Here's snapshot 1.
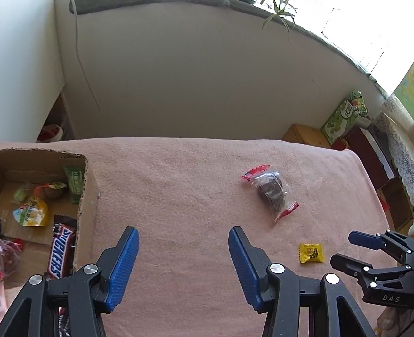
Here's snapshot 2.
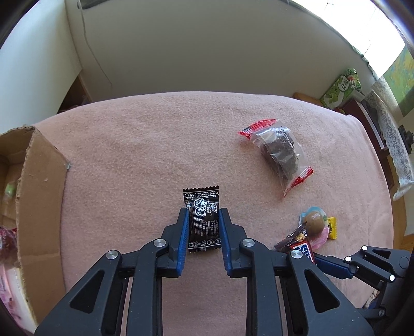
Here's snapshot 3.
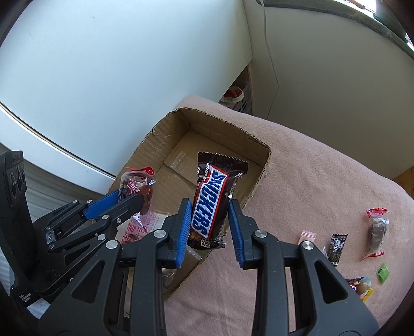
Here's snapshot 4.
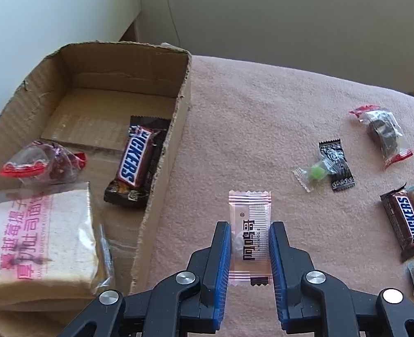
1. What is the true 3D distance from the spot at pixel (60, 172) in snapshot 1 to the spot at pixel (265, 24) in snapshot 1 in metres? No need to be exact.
0.50
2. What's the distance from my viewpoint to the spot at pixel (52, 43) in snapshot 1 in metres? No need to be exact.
0.33
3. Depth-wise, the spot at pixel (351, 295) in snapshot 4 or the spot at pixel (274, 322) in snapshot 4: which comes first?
spot at pixel (351, 295) in snapshot 4
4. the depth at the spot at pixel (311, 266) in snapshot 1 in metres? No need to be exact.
0.22
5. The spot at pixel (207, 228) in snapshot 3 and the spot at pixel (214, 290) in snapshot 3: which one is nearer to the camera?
spot at pixel (207, 228) in snapshot 3
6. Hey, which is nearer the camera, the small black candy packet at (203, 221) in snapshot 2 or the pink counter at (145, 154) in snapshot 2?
small black candy packet
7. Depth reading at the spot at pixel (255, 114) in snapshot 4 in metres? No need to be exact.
0.26
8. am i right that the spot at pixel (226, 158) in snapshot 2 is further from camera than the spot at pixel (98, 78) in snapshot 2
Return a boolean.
False
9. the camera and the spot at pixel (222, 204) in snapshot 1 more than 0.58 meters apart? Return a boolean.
False
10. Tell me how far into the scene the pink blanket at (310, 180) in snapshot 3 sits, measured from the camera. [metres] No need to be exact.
0.20
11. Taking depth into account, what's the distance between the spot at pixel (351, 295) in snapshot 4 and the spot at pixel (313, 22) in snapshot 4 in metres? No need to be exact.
0.70
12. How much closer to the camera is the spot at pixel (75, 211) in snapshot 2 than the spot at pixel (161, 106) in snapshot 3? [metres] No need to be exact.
0.20
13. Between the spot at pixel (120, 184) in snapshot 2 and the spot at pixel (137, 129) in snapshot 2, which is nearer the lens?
spot at pixel (120, 184) in snapshot 2
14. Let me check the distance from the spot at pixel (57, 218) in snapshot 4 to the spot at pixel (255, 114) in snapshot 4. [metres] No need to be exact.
0.21
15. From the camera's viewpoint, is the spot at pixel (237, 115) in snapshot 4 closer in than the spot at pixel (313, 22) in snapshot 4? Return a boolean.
True
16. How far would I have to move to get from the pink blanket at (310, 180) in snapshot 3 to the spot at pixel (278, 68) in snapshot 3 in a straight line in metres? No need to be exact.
0.48
